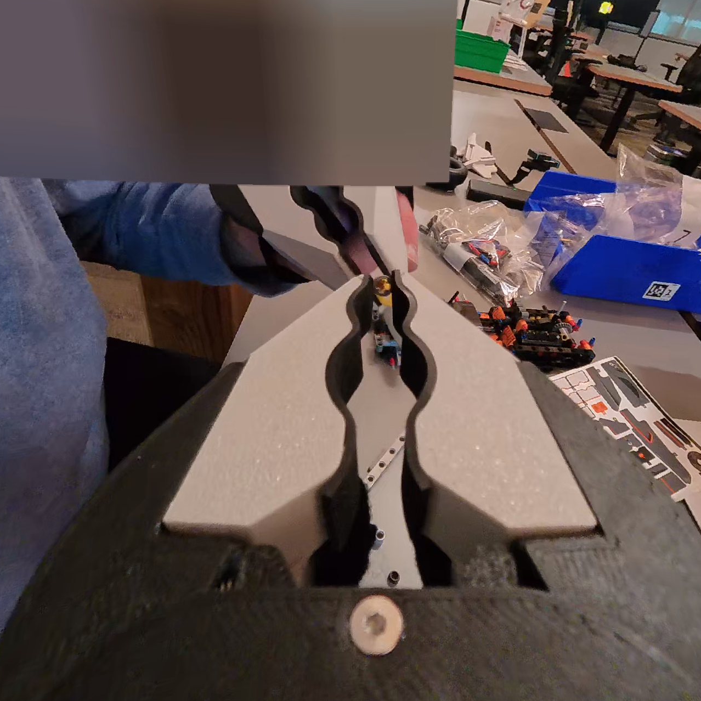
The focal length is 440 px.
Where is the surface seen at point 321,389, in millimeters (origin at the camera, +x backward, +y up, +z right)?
(-88, -7, -5)

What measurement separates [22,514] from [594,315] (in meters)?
0.615

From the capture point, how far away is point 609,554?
2.37 inches

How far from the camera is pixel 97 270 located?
64.90 inches

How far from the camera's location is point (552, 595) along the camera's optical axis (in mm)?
53

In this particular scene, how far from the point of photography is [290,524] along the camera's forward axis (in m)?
0.069

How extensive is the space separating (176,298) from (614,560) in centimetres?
91.5

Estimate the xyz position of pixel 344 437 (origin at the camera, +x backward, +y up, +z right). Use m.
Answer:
(-0.079, -0.015, -0.001)

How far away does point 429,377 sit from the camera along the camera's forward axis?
0.303 ft

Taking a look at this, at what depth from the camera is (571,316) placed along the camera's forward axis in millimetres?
561

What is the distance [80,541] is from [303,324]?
0.192 ft

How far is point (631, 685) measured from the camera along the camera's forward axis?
0.046m

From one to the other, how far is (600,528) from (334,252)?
13.3cm

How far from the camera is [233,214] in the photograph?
206mm

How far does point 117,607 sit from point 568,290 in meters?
0.638

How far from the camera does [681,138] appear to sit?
2474 mm

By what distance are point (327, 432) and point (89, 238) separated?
41.4 centimetres

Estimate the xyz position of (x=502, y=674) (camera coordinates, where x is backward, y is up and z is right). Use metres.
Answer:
(-0.047, -0.033, 0.016)
